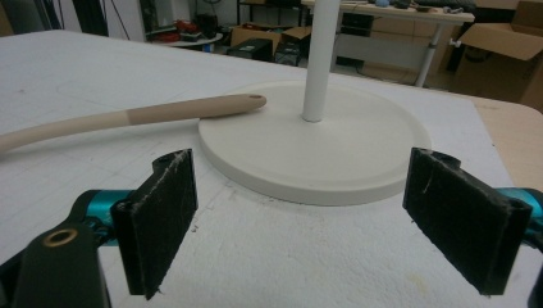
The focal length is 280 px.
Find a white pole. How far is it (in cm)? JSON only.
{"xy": [322, 18], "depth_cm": 21.0}
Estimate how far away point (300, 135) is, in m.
0.23
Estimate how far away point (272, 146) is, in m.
0.22
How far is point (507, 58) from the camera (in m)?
1.63
